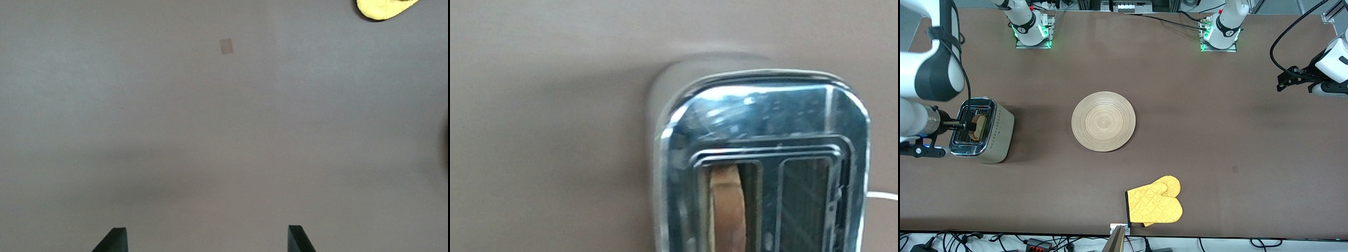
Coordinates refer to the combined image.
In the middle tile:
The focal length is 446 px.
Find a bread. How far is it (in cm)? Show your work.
Pixel: (726, 246)
Edges: (715, 247), (745, 246)
Apparent size = √((745 − 715)² + (247 − 246)²) = 30 px
Real size ≈ 2.2 cm
Distance from the camera = focal length × real size ÷ apparent size = 446 × 2.2 ÷ 30 = 32.7 cm
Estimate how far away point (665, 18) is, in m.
0.435
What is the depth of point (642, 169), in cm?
47.9
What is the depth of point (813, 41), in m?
0.473
